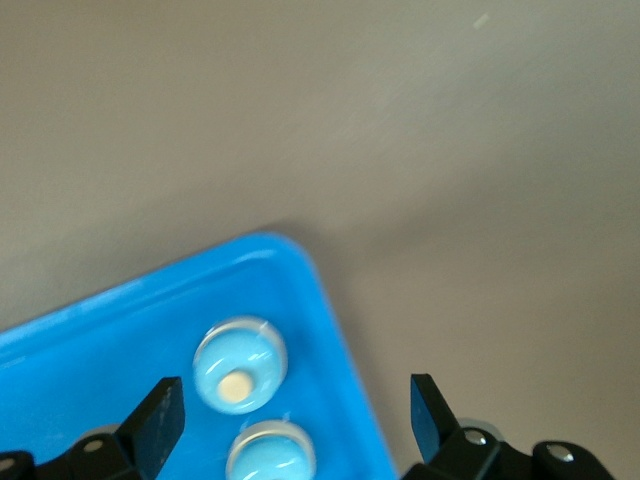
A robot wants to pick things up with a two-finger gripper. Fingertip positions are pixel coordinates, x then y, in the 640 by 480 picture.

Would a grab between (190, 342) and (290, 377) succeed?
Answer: Yes

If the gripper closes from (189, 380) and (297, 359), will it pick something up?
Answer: Yes

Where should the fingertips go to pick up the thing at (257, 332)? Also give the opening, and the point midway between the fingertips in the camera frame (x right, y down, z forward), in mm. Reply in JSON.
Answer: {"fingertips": [[180, 350], [299, 369]], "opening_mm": 85, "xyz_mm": [-57, 84, 273]}

